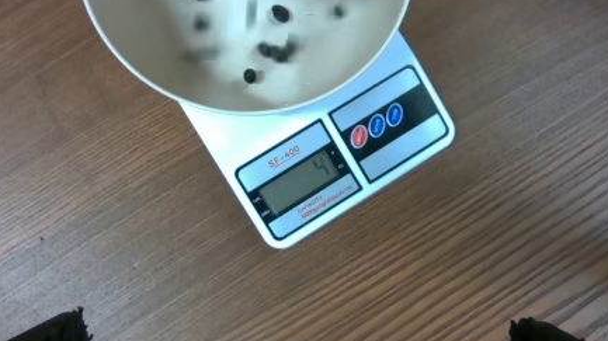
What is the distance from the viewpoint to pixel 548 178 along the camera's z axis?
0.33 metres

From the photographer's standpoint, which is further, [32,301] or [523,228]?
[523,228]

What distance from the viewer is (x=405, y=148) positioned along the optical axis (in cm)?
31.1

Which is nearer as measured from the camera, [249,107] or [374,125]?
[249,107]

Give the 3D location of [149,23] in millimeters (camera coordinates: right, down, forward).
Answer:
(-92, -88, 273)

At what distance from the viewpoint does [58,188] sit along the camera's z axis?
1.031 feet

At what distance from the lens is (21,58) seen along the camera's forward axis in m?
0.32

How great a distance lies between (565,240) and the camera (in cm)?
33.0

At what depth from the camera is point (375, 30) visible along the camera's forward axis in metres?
0.26

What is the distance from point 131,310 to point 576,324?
318 millimetres

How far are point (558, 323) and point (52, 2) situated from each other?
43.1cm

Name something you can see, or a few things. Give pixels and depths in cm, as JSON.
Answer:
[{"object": "white scale", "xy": [346, 152], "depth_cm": 30.7}, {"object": "white bowl", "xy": [135, 2], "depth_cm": 26.5}]

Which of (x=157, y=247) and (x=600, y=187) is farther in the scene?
(x=600, y=187)

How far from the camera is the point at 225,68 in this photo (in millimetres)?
295

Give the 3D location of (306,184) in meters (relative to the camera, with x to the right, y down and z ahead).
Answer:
(0.002, 0.009, 0.304)

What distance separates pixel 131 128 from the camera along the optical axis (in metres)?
0.32

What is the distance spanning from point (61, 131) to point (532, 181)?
34.0 cm

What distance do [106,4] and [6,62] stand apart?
0.451ft
